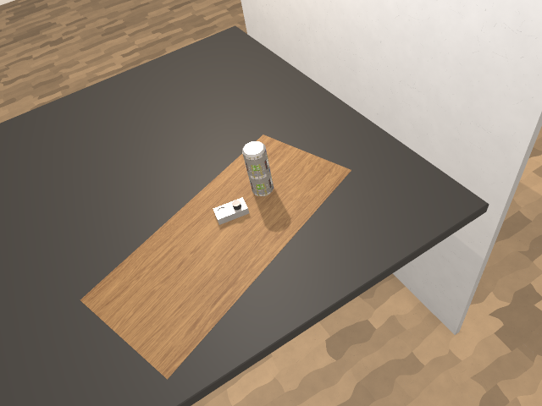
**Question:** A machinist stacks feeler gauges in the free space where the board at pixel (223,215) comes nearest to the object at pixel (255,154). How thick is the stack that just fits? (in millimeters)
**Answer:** 32

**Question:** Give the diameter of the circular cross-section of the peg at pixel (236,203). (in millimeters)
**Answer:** 19

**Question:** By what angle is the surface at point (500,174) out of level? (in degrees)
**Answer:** 90

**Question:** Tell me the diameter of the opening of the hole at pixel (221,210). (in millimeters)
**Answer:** 19

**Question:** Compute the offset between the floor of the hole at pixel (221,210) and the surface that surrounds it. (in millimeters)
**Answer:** 3

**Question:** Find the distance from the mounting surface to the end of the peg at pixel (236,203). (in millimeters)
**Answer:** 13

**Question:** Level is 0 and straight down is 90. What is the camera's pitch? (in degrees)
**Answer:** 47

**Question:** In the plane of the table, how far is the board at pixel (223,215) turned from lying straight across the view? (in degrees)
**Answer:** 21

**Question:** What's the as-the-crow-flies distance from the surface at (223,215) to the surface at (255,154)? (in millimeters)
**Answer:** 161

